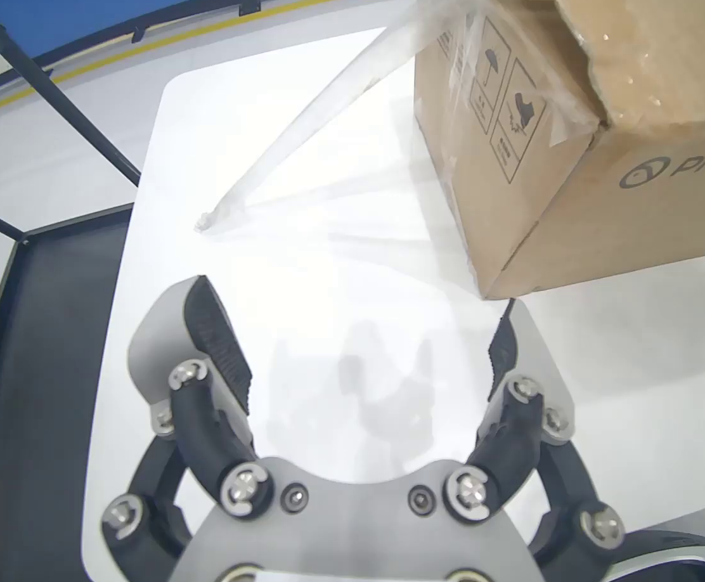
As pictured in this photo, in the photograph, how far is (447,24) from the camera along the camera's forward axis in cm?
15.7

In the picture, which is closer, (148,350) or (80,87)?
(148,350)

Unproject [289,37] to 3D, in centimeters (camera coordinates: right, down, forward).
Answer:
(-34.4, -137.2, 156.6)

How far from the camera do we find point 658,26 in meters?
0.100

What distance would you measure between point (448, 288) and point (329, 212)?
135 mm

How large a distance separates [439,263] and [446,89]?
0.430 feet

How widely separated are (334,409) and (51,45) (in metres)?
2.791

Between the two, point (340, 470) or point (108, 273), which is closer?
point (340, 470)

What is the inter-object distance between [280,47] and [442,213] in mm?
1815

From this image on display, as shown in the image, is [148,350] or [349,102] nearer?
[148,350]

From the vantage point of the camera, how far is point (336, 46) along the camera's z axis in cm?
40.8

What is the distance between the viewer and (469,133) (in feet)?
0.634

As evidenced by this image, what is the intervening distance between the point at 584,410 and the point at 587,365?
32 mm

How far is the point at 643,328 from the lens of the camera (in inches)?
8.43

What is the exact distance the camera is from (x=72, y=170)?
4.421ft

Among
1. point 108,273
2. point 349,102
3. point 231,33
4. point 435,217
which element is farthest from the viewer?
point 231,33

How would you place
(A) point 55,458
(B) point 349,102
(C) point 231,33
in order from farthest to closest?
1. (C) point 231,33
2. (A) point 55,458
3. (B) point 349,102

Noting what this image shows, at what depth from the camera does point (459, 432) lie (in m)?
0.209

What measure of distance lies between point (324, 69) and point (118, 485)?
0.496 m

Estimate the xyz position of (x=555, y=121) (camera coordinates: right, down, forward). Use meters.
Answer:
(0.078, -0.066, 0.111)

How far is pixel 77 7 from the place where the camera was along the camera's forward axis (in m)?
1.527

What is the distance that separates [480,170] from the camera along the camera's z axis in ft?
0.629

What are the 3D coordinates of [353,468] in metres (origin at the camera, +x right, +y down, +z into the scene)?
(0.001, 0.124, 0.210)
